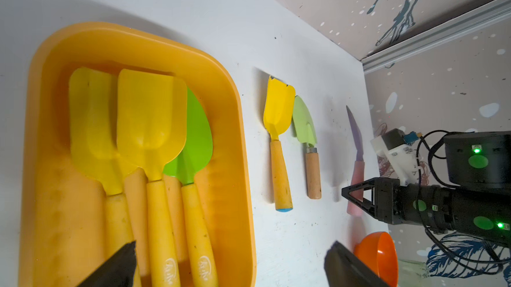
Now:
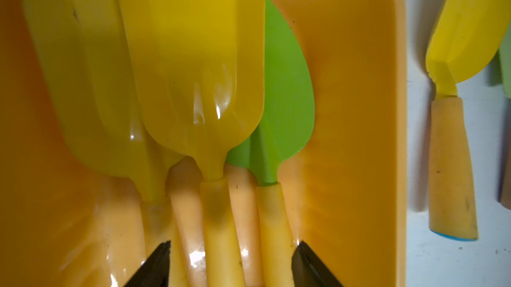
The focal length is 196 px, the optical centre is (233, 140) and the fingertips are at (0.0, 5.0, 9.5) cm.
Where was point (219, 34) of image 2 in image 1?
[163, 103]
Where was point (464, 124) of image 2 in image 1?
[282, 153]
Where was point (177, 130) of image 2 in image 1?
[134, 151]
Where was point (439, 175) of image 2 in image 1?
[275, 179]
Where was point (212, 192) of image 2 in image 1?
[155, 188]
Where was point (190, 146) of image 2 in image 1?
[141, 161]
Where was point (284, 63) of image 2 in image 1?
[196, 118]
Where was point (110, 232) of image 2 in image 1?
[72, 226]
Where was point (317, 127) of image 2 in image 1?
[214, 152]
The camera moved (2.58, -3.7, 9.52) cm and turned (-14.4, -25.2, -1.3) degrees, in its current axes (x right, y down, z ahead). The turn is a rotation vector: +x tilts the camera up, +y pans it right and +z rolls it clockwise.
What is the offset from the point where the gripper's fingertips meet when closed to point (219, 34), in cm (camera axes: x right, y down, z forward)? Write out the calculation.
Same point in image 1: (163, 103)
Lens distortion: small
Without the rotation = (163, 103) rotated by (14.4, 25.2, 1.3) degrees = (252, 51)
Parallax in x = 252 - 219 = 33 px
Pixels from centre = 252 - 233 = 19 px
Depth = (focal length * move right - pixels from centre * move ahead) / parallax = (196 * 2.58 - 19 * 9.52) / 33 = (505.68 - 180.88) / 33 = 324.8 / 33 = 9.8 cm
Right of the camera ≈ -0.7 cm
Down from the camera ≈ -5.0 cm
Offset = (right, down, depth) - fingertips = (-0.7, -5.0, 9.8) - (0.0, 5.0, 9.5) = (-0.7, -10.0, 0.3) cm
Between the fingers? no
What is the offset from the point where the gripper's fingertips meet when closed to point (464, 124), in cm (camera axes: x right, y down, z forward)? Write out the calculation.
Same point in image 1: (282, 153)
Lens distortion: small
Without the rotation = (282, 153) rotated by (14.4, 25.2, 1.3) degrees = (396, 102)
Parallax in x = 396 - 464 = -68 px
Pixels from centre = 396 - 233 = 163 px
Depth = (focal length * move right - pixels from centre * move ahead) / parallax = (196 * 2.58 - 163 * 9.52) / (-68) = (505.68 - 1551.76) / (-68) = -1046.08 / (-68) = 15.4 cm
Right of the camera ≈ 18.3 cm
Down from the camera ≈ -1.2 cm
Offset = (right, down, depth) - fingertips = (18.3, -1.2, 15.4) - (0.0, 5.0, 9.5) = (18.3, -6.2, 5.9) cm
Between the fingers? no
